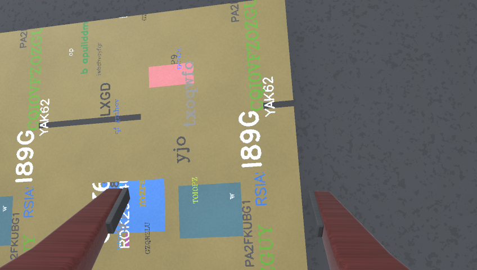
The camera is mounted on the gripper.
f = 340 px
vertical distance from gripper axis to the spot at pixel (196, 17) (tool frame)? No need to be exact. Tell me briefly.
Roughly 6 cm up.

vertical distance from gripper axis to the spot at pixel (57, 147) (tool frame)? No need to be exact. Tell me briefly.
Roughly 1 cm up.

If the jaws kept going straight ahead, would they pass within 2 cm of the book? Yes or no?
no

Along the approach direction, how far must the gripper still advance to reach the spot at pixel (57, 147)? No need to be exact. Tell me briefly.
The spot at pixel (57, 147) is 2 cm ahead.

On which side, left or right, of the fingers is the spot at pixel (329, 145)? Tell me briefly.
Looks like right.

